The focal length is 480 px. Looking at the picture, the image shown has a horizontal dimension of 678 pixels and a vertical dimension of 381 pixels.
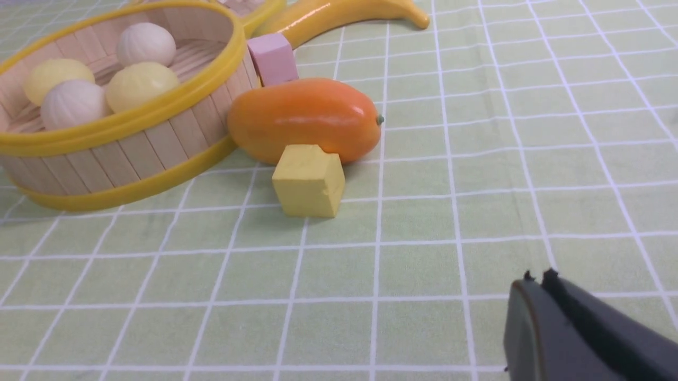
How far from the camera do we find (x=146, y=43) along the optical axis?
0.419 metres

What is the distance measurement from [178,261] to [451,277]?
0.550ft

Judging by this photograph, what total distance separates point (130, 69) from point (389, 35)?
0.794 feet

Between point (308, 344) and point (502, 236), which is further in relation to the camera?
point (502, 236)

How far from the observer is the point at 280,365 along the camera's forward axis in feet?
0.784

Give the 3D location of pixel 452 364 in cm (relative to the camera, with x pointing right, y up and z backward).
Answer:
(4.8, -7.7, -22.5)

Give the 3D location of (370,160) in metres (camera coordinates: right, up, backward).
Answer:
(0.015, 0.028, -0.344)

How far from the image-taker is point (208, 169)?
367 millimetres

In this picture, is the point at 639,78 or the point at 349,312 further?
the point at 639,78

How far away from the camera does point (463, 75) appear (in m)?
0.403

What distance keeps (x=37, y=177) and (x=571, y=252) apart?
0.351 metres

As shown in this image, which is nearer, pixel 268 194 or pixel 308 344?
pixel 308 344

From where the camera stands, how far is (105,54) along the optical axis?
46.9cm

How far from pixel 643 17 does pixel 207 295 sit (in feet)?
1.384

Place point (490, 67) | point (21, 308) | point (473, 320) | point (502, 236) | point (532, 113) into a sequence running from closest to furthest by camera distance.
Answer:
point (473, 320) → point (502, 236) → point (21, 308) → point (532, 113) → point (490, 67)

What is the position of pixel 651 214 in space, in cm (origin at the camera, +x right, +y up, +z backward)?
(16.7, -0.8, -26.7)

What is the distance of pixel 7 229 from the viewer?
1.168 feet

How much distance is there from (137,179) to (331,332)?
7.44 inches

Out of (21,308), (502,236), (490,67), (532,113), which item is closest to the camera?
(502,236)

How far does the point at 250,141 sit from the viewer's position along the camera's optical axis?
13.18 inches

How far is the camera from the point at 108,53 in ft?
1.540

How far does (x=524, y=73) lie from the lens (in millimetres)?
390

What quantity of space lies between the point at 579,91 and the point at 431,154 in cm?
12.5
